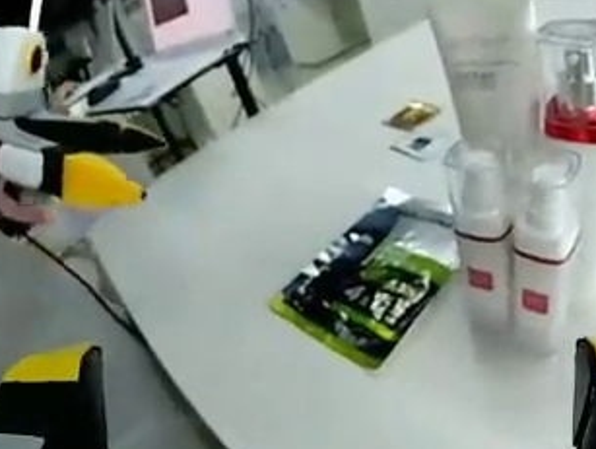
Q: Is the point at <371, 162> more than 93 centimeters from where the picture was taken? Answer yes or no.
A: No.
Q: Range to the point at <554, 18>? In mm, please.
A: I'd say 657 millimeters.
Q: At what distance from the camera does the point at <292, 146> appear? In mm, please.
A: About 567 millimeters from the camera.
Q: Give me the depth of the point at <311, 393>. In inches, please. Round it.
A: Estimated at 10 inches.
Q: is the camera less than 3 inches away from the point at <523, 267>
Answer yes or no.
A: No.
